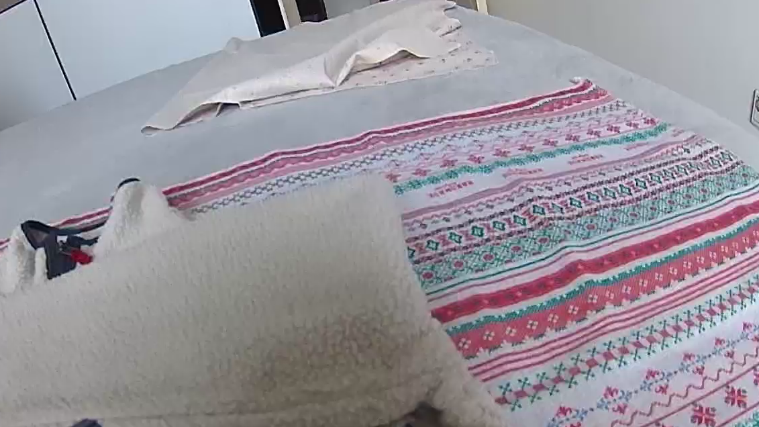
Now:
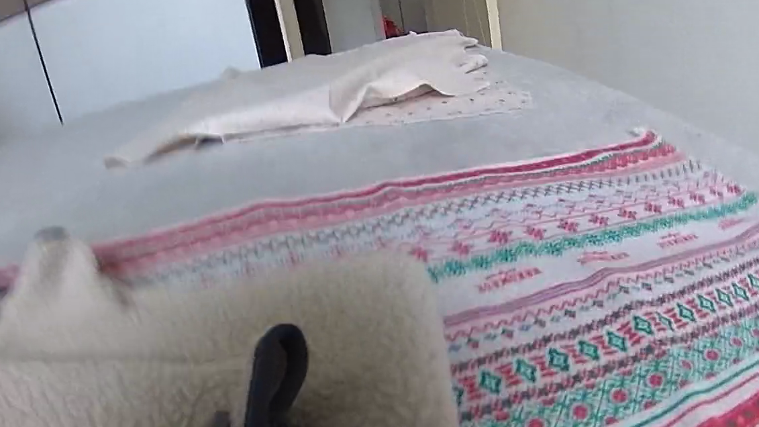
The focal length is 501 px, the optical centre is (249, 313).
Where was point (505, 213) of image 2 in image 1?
[455, 147]
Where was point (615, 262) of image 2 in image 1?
[529, 175]
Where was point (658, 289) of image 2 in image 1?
[557, 189]
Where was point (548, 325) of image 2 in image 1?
[474, 213]
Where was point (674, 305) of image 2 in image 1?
[567, 199]
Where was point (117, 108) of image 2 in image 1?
[134, 81]
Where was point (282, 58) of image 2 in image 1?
[279, 25]
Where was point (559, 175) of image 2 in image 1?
[504, 118]
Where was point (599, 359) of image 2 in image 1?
[505, 230]
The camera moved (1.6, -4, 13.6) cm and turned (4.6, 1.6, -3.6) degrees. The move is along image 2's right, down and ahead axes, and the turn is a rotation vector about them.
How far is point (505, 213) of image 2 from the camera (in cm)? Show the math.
In image 1: (455, 147)
Lens distortion: too large to triangulate
Depth by eye: about 30.4 cm
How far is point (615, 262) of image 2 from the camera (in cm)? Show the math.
In image 1: (529, 175)
Lens distortion: too large to triangulate
Depth by eye: about 23.0 cm
